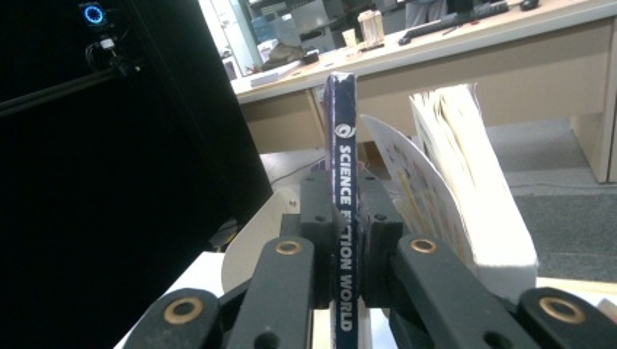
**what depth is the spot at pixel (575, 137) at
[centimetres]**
It's roughly 166.1 cm from the lens.

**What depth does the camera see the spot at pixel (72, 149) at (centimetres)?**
Approximately 113.3 cm.

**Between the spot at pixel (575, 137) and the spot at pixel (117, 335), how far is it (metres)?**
About 2.353 m apart.

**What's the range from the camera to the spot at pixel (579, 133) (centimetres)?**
The camera is 157.2 cm from the spot at pixel (579, 133).

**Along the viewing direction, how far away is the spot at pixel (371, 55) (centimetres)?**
146.0 cm.

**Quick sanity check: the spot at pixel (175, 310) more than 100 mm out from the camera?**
No

